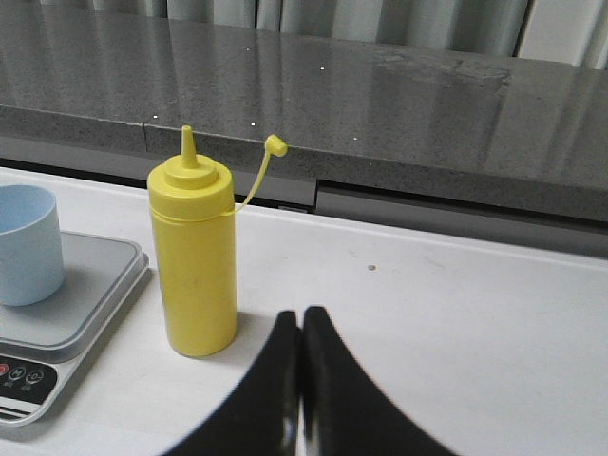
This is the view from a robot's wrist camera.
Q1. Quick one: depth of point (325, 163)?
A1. 22.3 inches

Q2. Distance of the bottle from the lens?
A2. 13.5 inches

